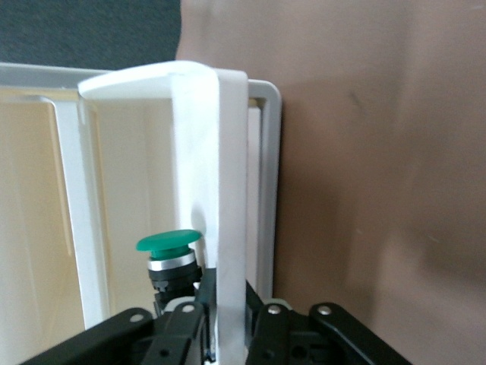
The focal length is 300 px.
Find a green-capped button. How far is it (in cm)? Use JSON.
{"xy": [168, 245], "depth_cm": 15.7}
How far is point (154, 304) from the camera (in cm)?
17.0
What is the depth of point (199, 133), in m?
0.178
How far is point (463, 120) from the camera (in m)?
0.119
